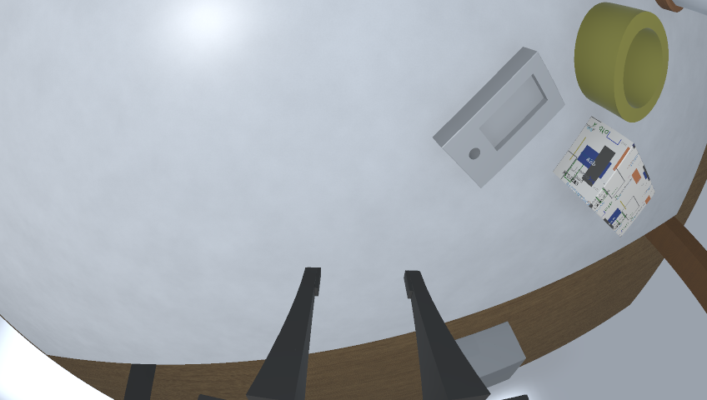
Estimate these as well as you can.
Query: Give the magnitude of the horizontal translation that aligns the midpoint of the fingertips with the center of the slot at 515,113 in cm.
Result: 14.3 cm.
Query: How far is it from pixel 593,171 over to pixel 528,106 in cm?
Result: 10.0 cm.
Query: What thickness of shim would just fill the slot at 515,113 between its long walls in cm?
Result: 3.0 cm.
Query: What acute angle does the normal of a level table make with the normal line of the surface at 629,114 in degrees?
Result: 0°.
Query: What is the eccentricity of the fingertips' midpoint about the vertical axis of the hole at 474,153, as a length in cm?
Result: 10.3 cm.
